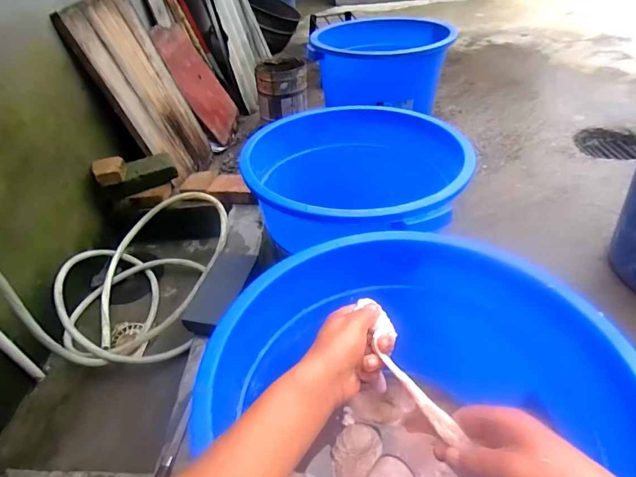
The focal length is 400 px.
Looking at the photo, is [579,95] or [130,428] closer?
[130,428]

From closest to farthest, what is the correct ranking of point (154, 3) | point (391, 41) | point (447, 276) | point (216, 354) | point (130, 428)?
point (216, 354)
point (447, 276)
point (130, 428)
point (391, 41)
point (154, 3)

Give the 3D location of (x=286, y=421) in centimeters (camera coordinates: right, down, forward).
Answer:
(-2.9, 16.6, 36.5)

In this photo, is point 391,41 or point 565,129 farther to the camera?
point 565,129

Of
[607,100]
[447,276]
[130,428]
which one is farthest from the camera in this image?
[607,100]

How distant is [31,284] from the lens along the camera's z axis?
1.053 m

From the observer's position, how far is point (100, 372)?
109.9 cm

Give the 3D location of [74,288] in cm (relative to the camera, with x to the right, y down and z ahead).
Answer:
(-76.2, 15.7, 122.7)

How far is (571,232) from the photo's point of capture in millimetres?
1434

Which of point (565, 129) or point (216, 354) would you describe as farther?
point (565, 129)

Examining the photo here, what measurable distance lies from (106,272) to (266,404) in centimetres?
116.3

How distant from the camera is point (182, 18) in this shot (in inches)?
80.78

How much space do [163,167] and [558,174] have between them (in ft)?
5.264

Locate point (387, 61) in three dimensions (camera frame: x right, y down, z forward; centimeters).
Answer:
(24.2, -62.4, 141.2)

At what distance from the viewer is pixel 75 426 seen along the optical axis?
981mm

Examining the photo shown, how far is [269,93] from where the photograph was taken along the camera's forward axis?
1999mm

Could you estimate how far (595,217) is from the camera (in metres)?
1.490

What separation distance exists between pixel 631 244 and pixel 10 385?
1.700 m

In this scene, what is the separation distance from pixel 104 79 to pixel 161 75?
409 mm

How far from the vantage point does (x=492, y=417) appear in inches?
13.40

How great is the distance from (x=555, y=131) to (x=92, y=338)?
219.8 cm

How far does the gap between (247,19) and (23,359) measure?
222.7cm

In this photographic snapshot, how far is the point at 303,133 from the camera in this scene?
106.6 cm
